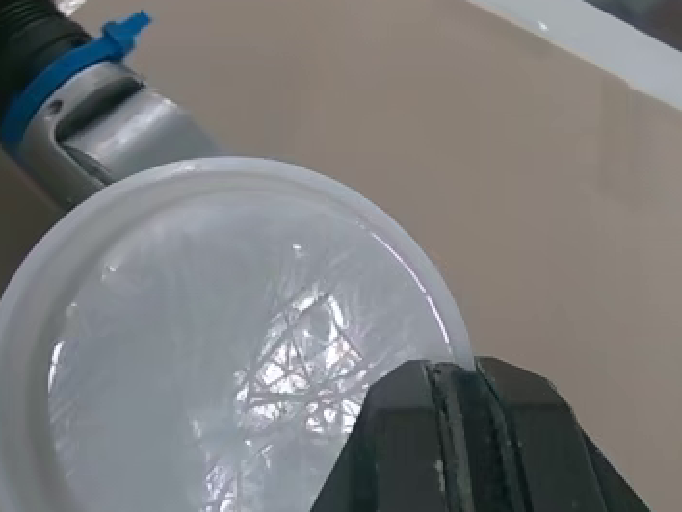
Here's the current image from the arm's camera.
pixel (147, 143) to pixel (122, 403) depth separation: 20 centimeters
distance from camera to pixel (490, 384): 8 centimeters
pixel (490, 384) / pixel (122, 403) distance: 5 centimeters
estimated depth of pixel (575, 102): 59 centimeters
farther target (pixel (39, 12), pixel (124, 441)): Pixel (39, 12)
